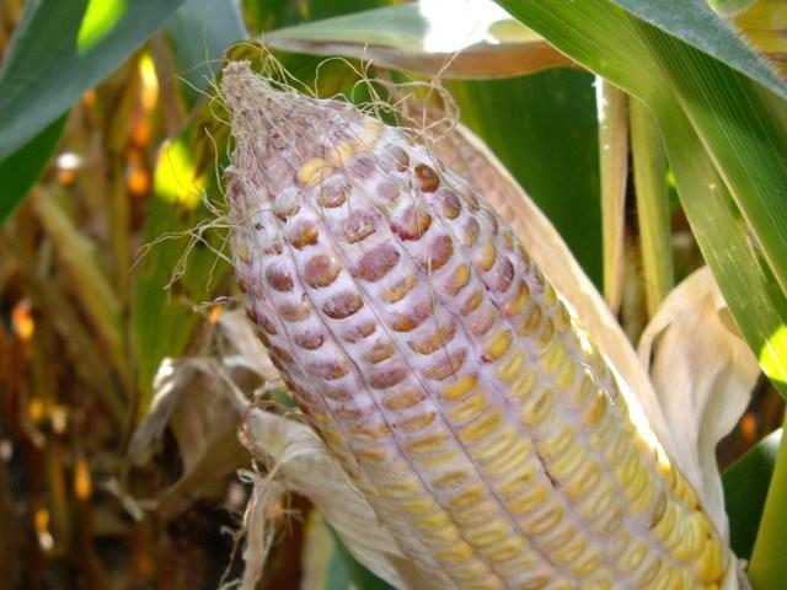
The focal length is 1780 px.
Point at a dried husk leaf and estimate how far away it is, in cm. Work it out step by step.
Location: (700, 377)
Opposite edges: (690, 277), (727, 540)
Size in pixels = √((727 − 690)² + (540 − 277)²) = 266 px
Real size ≈ 4.9 cm
Depth = focal length × real size / size in pixels = 1780 × 4.9 / 266 = 32.8 cm
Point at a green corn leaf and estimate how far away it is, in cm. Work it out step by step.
Location: (749, 492)
Opposite edges: (735, 553), (770, 434)
Size in pixels = √((770 − 735)² + (553 − 434)²) = 124 px
Real size ≈ 2.5 cm
Depth = focal length × real size / size in pixels = 1780 × 2.5 / 124 = 35.9 cm
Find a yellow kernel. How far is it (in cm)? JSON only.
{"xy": [496, 445], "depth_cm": 27.9}
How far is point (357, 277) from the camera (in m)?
0.27
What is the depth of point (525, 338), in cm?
27.7
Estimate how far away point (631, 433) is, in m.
0.30
